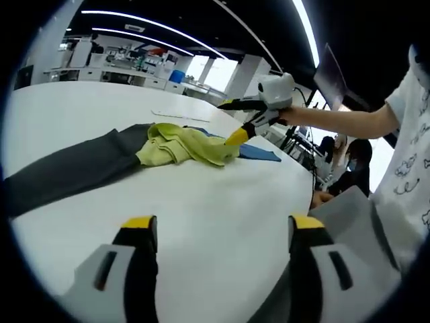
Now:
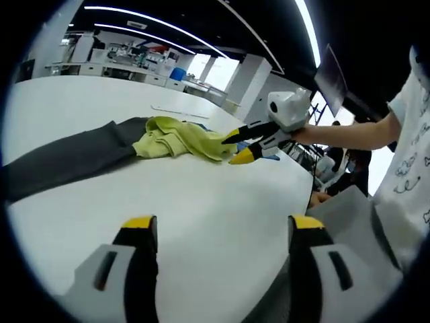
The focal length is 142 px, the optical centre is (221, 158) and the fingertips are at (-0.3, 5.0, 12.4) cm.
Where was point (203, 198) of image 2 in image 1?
[206, 205]
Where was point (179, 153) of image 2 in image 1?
[182, 160]
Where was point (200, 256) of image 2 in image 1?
[202, 260]
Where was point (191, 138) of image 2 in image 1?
[194, 145]
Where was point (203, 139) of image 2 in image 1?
[205, 145]
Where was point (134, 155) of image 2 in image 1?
[137, 163]
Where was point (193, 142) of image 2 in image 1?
[196, 148]
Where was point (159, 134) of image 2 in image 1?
[161, 141]
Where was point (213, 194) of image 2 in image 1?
[216, 199]
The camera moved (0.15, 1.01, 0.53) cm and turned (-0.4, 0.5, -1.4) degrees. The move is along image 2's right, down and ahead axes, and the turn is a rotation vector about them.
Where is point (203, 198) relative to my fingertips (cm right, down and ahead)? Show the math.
In image 1: (206, 205)
Lens distortion: small
Corrected for the turn = (206, 205) rotated by (0.4, -0.5, 1.4) degrees = (204, 204)
Parallax in y = 204 - 198 = 6 px, too small to triangulate
Estimated depth ≈ 22.1 cm
Right of the camera ≈ -2.9 cm
Down from the camera ≈ 6.4 cm
Offset = (right, down, depth) - fingertips = (-2.9, 6.4, 22.1) - (-0.3, 5.0, 12.4) = (-2.6, 1.4, 9.7) cm
Between the fingers? no
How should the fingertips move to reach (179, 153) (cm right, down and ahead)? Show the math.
In image 1: (182, 160)
Lens distortion: small
Corrected for the turn = (182, 160) rotated by (0.4, -0.5, 1.4) degrees = (181, 158)
Parallax in y = 158 - 153 = 5 px, too small to triangulate
Estimated depth ≈ 29.4 cm
Right of the camera = (x - centre x) · depth / focal length = (179 - 221) · 29.4 / 142 = -8.7 cm
Down from the camera = (y - centre y) · depth / focal length = (153 - 158) · 29.4 / 142 = -1.0 cm
Offset = (right, down, depth) - fingertips = (-8.7, -1.0, 29.4) - (-0.3, 5.0, 12.4) = (-8.4, -6.0, 17.0) cm
Between the fingers? no
